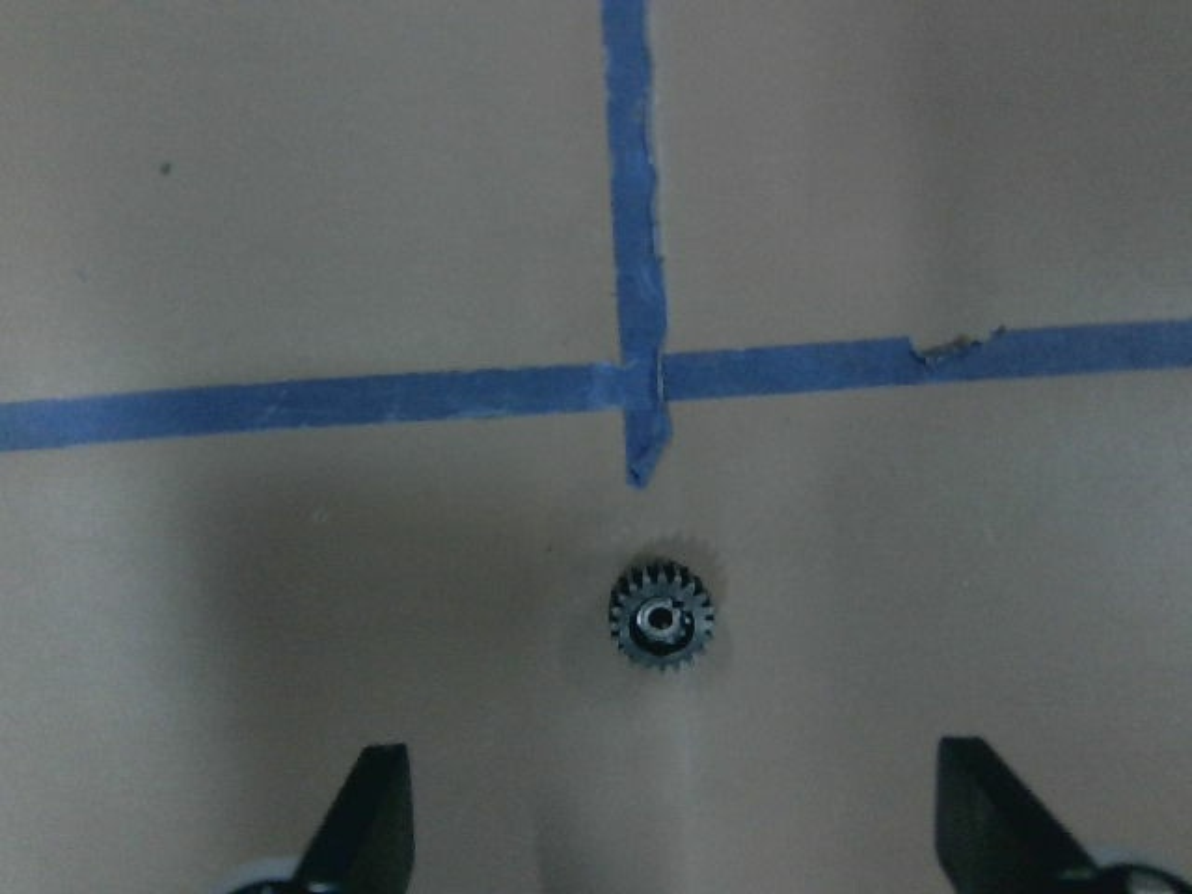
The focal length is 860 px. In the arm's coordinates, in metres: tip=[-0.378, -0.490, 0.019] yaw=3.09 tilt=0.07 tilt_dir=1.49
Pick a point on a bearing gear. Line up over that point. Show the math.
Bearing gear: at (660, 606)
Spot straight below the gripper: (657, 688)
Offset right in the picture: about 0.001 m
Offset up in the picture: about 0.022 m
Picture right, in the arm's axes = (cos(yaw), sin(yaw)) = (cos(3.09), sin(3.09)) = (-0.999, 0.052)
Picture up, in the arm's axes = (-sin(yaw), cos(yaw)) = (-0.052, -0.999)
Move = offset right * picture right + offset up * picture up = 0.001 * (-0.999, 0.052) + 0.022 * (-0.052, -0.999) = (-0.002, -0.022) m
New position = tip + move = (-0.378, -0.490) + (-0.002, -0.022) = (-0.380, -0.512) m
Length of the move = sqrt((-0.002)^2 + (-0.022)^2) = 0.022 m
Already lined up (within 0.02 m)? 0.022 >= 0.02, so no
